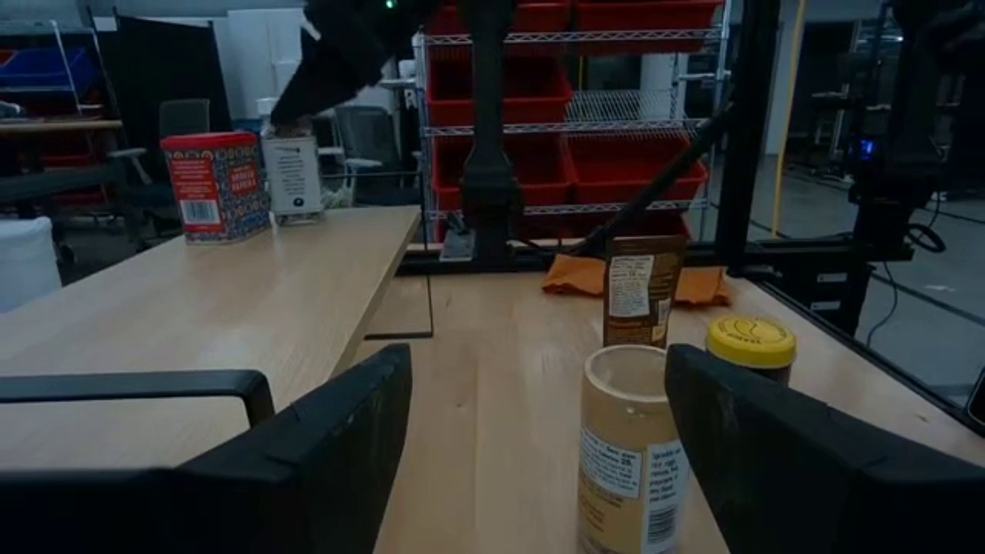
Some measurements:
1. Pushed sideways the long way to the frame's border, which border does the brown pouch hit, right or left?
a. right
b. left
b
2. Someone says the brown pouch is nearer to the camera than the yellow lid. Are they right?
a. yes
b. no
b
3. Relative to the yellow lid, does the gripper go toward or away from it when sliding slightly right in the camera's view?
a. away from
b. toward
b
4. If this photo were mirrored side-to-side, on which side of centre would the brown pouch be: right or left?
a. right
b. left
b
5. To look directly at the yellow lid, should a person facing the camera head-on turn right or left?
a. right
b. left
b
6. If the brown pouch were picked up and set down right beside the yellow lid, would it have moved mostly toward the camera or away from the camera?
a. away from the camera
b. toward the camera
b
